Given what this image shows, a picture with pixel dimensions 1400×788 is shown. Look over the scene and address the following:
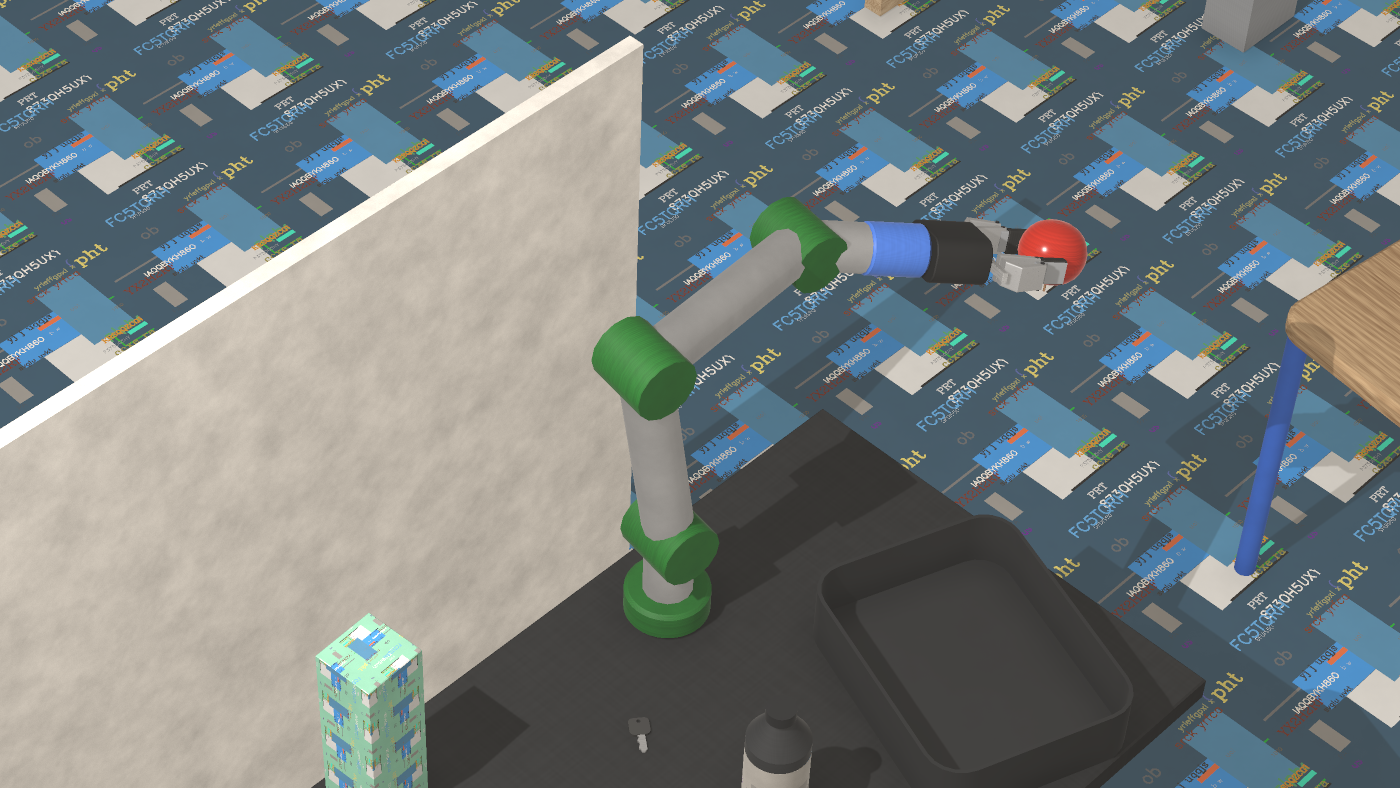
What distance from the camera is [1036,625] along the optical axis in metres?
3.296

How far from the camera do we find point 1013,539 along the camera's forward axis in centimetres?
330.7

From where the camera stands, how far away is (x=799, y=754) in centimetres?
304.0

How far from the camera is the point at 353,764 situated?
3.039 m

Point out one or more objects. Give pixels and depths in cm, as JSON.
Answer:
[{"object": "key", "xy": [640, 731], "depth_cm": 318.4}]

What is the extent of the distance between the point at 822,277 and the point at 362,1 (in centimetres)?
195.1

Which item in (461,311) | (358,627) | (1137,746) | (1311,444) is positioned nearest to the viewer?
(358,627)

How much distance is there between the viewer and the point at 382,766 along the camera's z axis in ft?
9.934

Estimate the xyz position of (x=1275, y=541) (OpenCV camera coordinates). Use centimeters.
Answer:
(76.3, 19.6, 430.5)

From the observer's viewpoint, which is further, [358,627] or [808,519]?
[808,519]

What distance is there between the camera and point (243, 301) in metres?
3.136

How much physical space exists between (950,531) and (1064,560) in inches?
39.16

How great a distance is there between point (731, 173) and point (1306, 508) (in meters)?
0.998

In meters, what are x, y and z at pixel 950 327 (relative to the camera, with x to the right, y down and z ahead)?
(0.352, -0.093, 4.565)

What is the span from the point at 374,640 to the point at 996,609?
68.5 centimetres

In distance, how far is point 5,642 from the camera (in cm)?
314.6

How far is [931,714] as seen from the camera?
3.211m

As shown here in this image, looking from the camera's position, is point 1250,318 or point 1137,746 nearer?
point 1137,746
